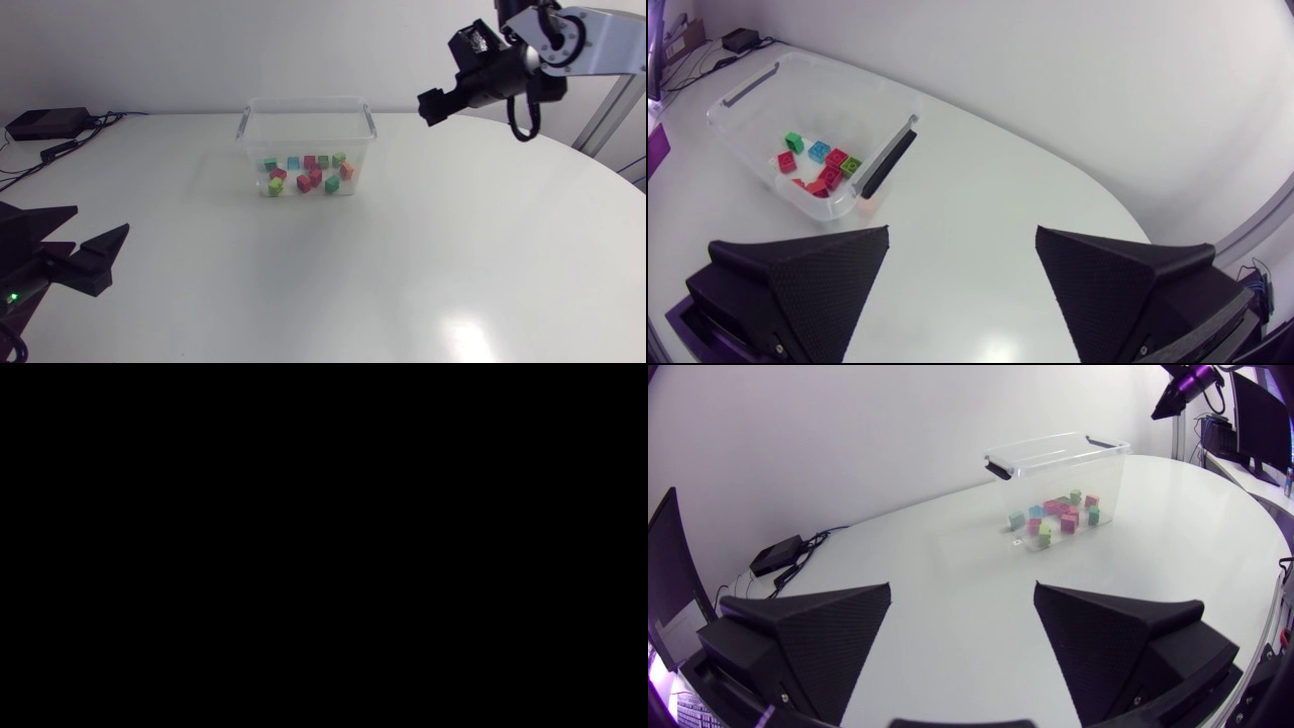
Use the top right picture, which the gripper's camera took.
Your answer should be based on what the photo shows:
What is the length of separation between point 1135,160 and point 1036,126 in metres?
0.281

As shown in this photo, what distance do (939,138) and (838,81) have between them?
250 millimetres

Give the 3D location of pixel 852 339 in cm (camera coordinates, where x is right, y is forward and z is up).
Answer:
(-15.4, 24.0, -21.3)

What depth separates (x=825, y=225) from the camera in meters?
0.320

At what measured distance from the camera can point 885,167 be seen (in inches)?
8.89

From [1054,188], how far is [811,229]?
18.77 inches

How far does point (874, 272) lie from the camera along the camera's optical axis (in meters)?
0.088

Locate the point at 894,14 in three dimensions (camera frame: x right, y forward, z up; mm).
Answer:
(-182, 456, 401)

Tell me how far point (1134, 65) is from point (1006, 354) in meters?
0.569

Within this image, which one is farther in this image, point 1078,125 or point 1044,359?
point 1078,125

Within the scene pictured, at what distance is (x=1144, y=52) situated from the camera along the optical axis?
336mm

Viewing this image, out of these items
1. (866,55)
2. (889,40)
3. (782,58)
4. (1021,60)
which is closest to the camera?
(782,58)

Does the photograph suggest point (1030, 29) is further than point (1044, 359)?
Yes

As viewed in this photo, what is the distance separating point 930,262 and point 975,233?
0.297ft

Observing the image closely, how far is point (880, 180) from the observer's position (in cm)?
22.2

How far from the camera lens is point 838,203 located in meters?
0.176

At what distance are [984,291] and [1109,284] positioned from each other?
31.8 centimetres

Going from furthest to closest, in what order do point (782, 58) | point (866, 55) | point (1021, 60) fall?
1. point (866, 55)
2. point (1021, 60)
3. point (782, 58)

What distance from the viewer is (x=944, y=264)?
1.137ft

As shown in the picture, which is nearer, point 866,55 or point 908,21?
point 908,21

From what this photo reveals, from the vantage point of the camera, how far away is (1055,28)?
38.2cm

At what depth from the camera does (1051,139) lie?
1.888ft

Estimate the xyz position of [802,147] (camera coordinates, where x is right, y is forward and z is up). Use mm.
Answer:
(-316, 369, 60)
